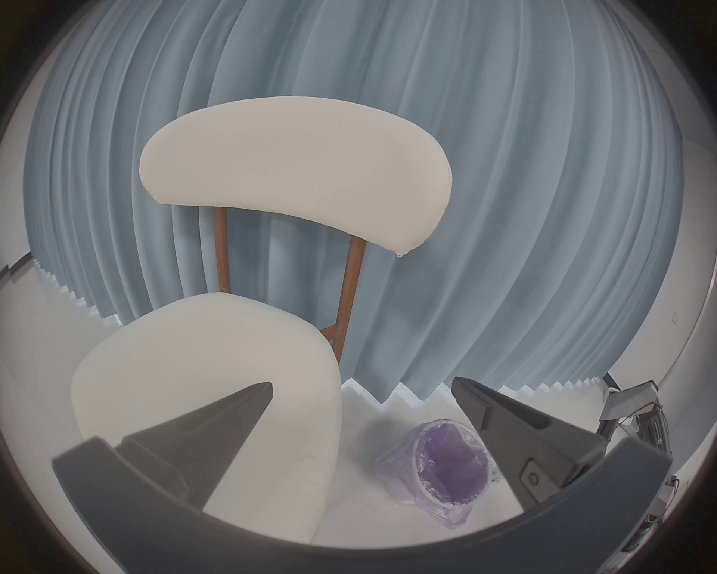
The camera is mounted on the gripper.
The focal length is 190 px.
Operator: depth from camera for the spot at (481, 163)
(in inches)
Robot: 11.3 in.
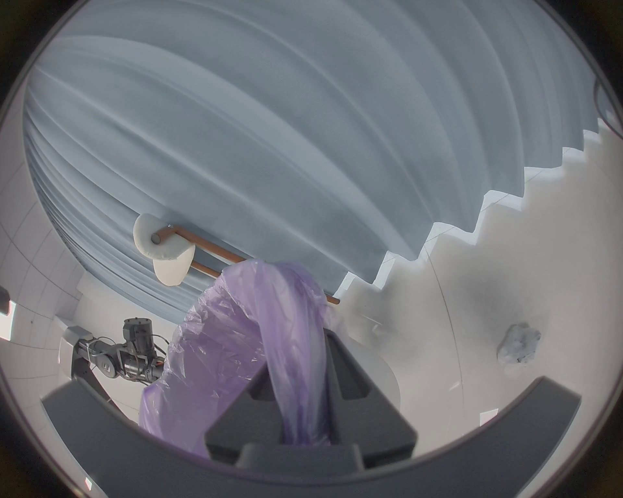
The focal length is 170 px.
Operator: depth from camera for the spot at (278, 141)
(in inches)
Robot: 11.5 in.
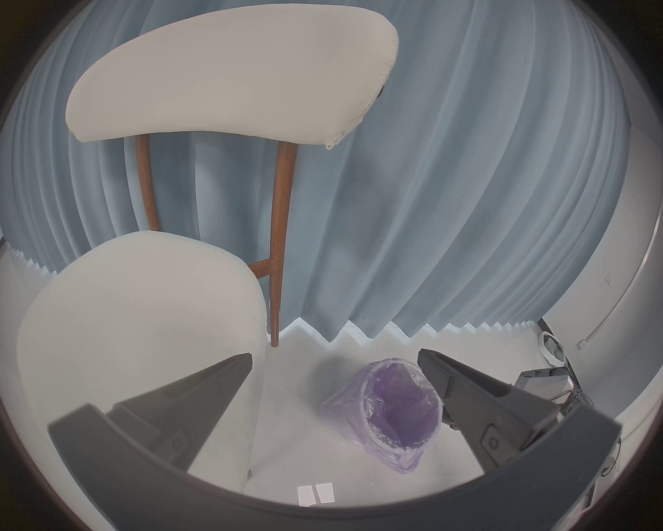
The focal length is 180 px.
Operator: depth from camera for the spot at (465, 201)
(in inches)
Robot: 13.0 in.
